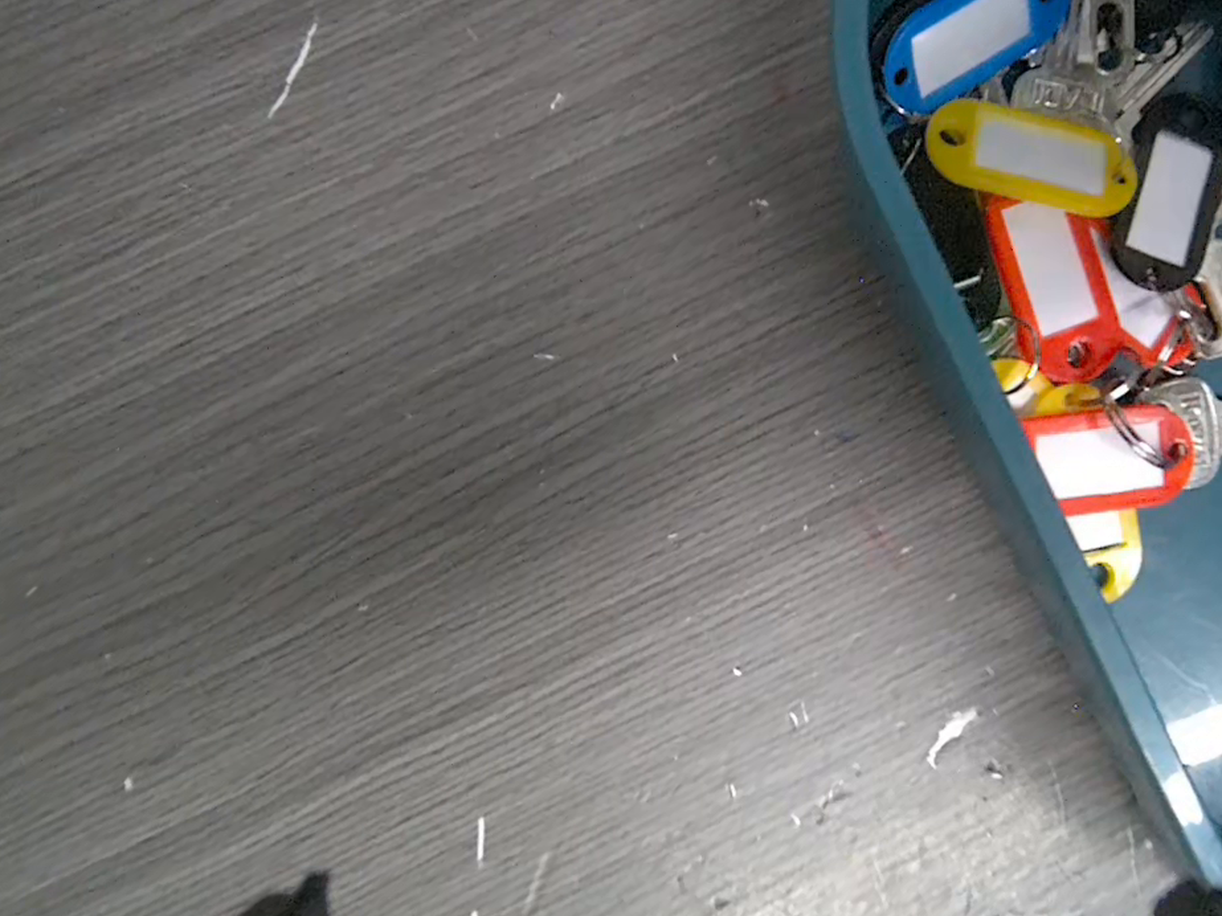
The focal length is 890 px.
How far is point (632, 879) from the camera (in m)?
0.208
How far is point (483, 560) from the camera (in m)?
0.208
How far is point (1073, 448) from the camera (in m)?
0.202
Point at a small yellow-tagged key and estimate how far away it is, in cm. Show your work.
Position in the image: (1008, 151)
Endpoints: (927, 132), (1136, 182)
Size in the image = √((1136 − 927)² + (182 − 132)²) = 215 px
Real size ≈ 4.9 cm
Distance from the camera = focal length × real size ÷ size in the image = 890 × 4.9 ÷ 215 = 20.3 cm
